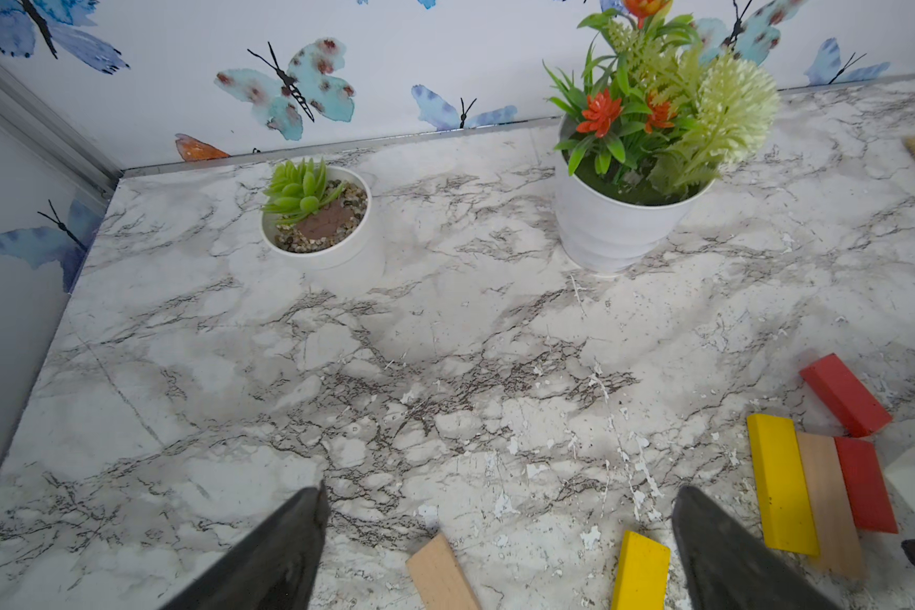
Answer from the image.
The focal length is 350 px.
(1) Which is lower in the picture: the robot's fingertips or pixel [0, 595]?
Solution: Pixel [0, 595].
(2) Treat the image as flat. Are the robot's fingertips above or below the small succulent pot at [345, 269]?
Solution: Below.
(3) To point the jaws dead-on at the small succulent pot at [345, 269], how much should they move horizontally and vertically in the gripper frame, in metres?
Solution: Left: 0.128 metres and down: 0.029 metres.
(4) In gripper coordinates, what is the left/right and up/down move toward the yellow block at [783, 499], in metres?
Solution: Right: 0.224 metres and down: 0.162 metres.
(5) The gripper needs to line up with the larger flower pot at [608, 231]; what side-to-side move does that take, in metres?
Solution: Right: 0.097 metres.
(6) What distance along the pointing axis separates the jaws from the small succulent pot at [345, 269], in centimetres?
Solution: Approx. 22.5 centimetres.
